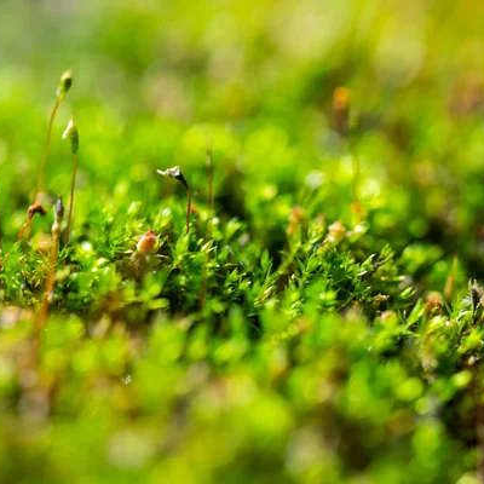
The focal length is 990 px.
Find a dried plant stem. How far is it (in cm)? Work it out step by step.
Pixel: (208, 224)
Edges: (201, 310), (211, 145)
Apparent size = √((211 - 201)² + (310 - 145)²) = 165 px
Real size ≈ 1.5 cm
Depth = focal length × real size / apparent size = 990 × 1.5 / 165 = 9.0 cm
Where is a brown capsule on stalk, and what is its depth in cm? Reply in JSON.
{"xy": [183, 180], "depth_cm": 8.4}
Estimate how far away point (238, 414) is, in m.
0.07
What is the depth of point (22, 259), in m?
0.08
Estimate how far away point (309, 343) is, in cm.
7.5
